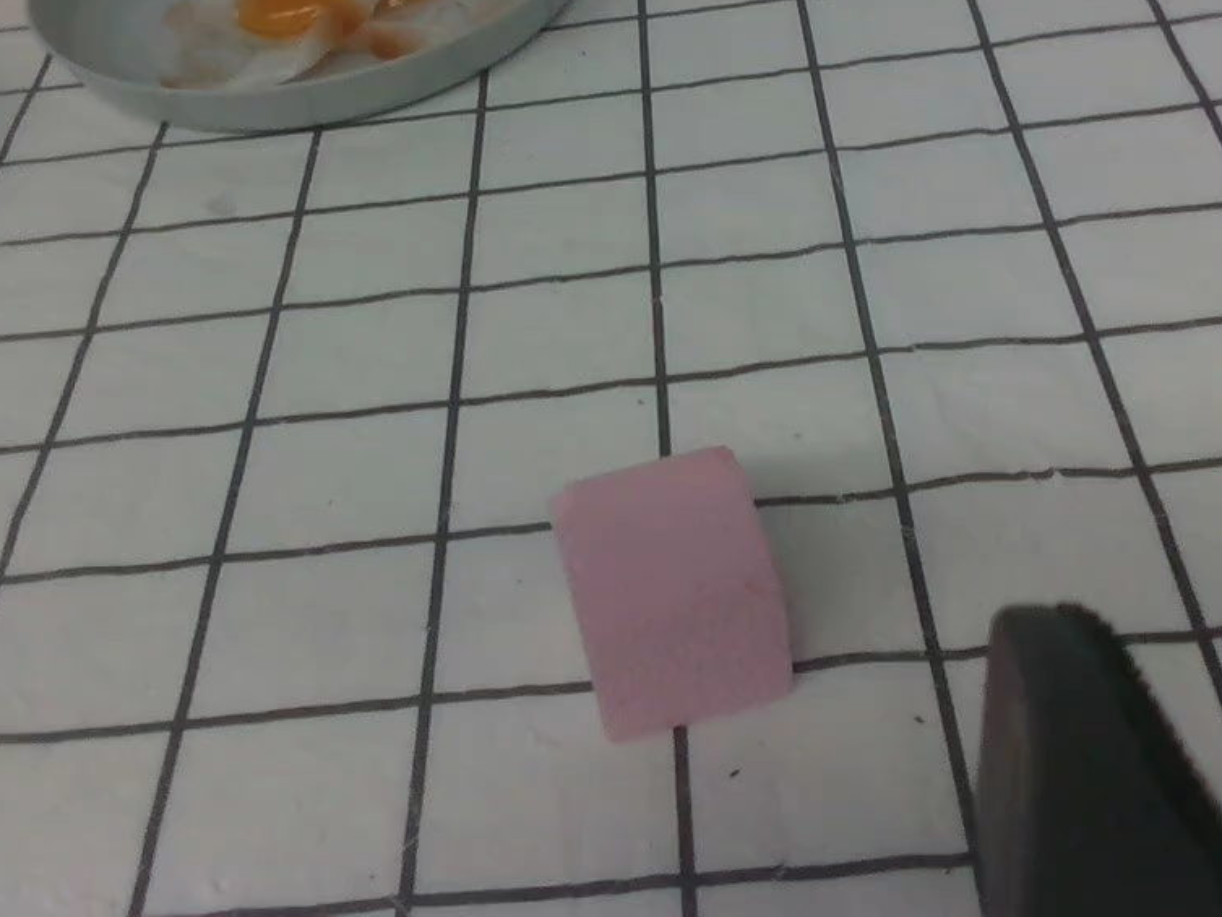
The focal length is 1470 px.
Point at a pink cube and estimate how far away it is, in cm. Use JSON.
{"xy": [658, 525], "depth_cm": 25.9}
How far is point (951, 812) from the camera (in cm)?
25.0
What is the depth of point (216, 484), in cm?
33.1
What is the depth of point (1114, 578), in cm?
28.0
